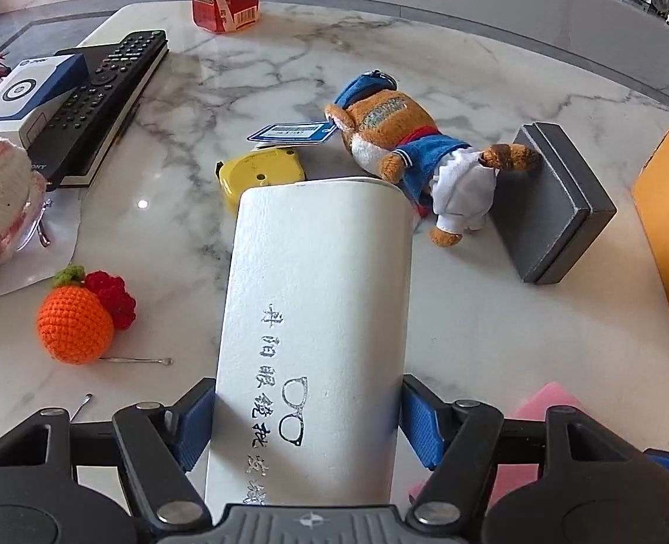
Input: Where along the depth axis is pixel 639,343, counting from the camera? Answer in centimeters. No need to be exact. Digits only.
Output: 24
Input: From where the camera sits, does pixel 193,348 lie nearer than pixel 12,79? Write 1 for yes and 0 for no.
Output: 1
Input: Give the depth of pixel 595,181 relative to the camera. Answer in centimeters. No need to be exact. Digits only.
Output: 21
